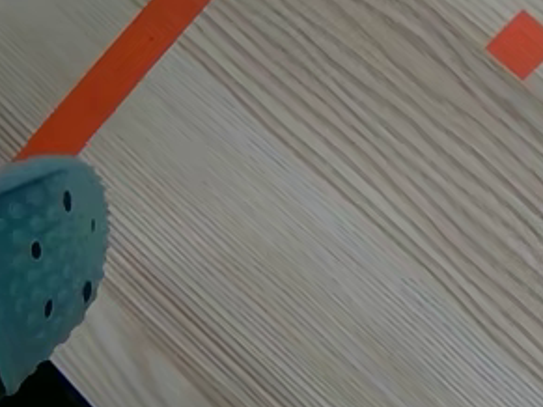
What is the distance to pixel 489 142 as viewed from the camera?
0.26 metres

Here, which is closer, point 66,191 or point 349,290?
point 66,191

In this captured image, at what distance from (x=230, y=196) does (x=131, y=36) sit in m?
0.08

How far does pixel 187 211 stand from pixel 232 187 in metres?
0.02

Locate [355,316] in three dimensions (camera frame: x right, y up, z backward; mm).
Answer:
(31, -41, -267)

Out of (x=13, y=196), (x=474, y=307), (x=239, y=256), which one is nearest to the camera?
(x=13, y=196)

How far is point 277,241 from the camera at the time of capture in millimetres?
279

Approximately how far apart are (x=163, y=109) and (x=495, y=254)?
0.14 meters

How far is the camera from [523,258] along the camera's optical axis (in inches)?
9.80

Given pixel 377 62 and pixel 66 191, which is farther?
pixel 377 62

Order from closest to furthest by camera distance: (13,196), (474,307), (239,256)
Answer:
(13,196) < (474,307) < (239,256)

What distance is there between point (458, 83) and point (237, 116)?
8.6cm

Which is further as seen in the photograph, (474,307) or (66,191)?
(474,307)

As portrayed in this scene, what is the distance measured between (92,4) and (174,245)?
10.7 cm

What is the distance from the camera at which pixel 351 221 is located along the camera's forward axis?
27.0cm

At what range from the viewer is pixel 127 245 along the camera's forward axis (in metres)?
0.30

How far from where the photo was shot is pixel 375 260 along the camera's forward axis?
266mm

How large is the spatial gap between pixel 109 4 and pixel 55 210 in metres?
0.21

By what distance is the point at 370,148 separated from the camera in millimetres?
270

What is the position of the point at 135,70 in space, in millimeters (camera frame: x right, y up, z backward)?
(-54, 54, -304)

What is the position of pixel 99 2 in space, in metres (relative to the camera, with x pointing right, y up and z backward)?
(-0.070, 0.083, -0.312)

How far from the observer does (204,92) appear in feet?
0.96

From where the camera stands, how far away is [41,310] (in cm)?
12.3
